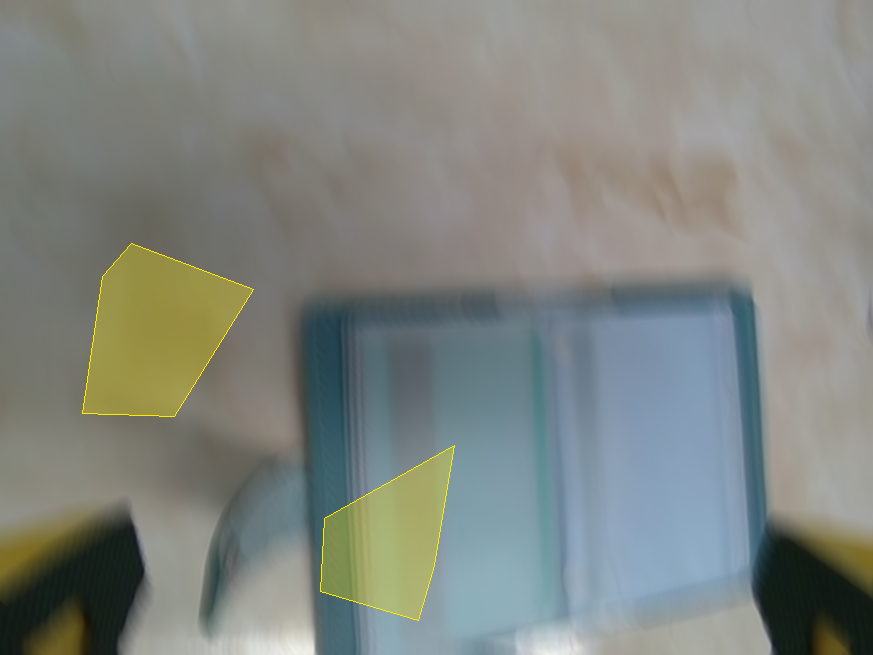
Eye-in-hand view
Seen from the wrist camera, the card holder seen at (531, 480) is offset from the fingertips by 2 centimeters to the right.
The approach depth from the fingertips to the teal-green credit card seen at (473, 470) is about 7 centimeters.
